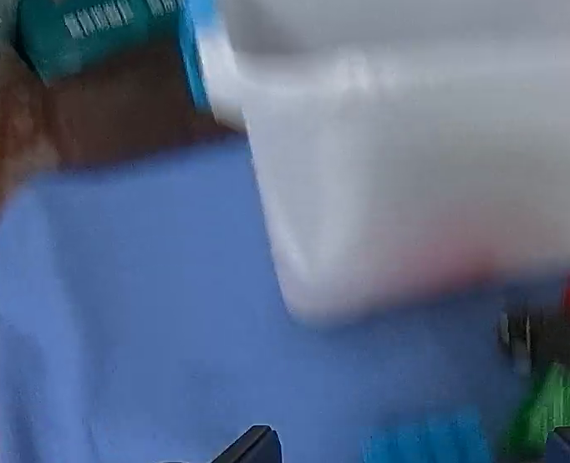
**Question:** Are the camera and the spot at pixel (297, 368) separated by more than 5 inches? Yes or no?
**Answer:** yes

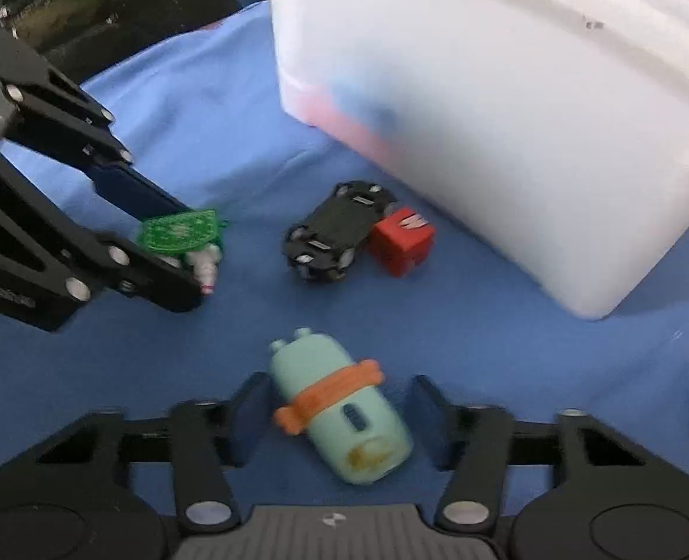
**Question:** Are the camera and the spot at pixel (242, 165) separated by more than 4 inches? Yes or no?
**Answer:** yes

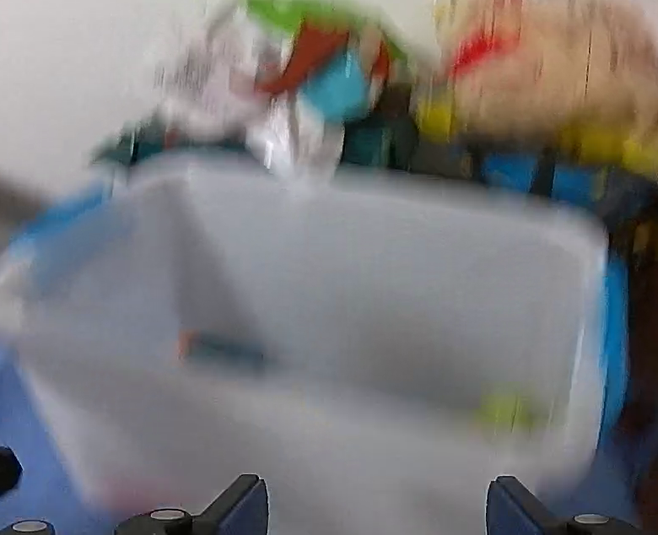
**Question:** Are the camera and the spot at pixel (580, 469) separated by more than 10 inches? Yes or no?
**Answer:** no

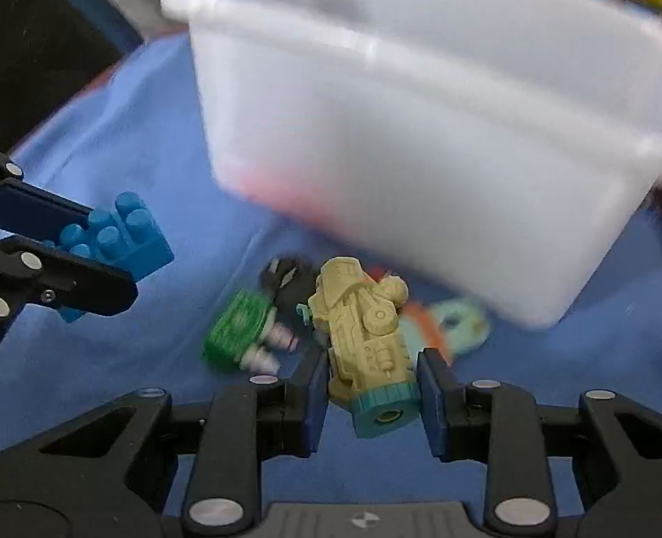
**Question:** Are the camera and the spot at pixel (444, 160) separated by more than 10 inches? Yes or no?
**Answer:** no

